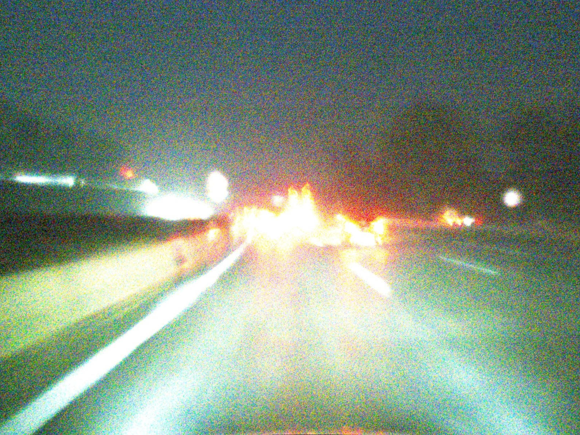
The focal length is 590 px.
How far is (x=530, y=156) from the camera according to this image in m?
33.1

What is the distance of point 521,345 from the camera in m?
6.97

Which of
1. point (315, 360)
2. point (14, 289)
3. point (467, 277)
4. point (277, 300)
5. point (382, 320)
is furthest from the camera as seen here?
point (467, 277)

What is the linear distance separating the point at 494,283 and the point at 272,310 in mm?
6343

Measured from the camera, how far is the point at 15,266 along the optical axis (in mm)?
7939

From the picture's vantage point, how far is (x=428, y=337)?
7.40m

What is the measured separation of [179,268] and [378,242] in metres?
11.5

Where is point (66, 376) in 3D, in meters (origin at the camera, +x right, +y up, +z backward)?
(-2.19, -1.49, -5.81)

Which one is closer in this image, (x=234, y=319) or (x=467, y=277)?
(x=234, y=319)

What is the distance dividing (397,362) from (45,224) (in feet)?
25.5

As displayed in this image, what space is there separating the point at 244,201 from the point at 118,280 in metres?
26.0

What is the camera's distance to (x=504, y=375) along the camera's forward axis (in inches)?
225

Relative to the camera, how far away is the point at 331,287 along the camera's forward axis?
12261 mm

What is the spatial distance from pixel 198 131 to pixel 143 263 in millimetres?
23995

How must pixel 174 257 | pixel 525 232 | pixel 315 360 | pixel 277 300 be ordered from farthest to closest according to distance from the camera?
pixel 525 232 > pixel 174 257 > pixel 277 300 > pixel 315 360

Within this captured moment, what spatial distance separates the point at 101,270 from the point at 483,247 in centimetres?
2970

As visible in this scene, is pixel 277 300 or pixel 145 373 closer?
pixel 145 373

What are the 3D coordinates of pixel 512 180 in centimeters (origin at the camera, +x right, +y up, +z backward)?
(1353, 216, -3513)

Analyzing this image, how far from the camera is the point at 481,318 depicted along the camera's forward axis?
29.3ft

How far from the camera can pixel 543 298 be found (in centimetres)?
1068

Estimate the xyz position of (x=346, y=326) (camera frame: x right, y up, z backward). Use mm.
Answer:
(794, -1450, -8173)

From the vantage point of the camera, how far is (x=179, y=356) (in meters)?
6.54

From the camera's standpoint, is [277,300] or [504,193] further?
[504,193]
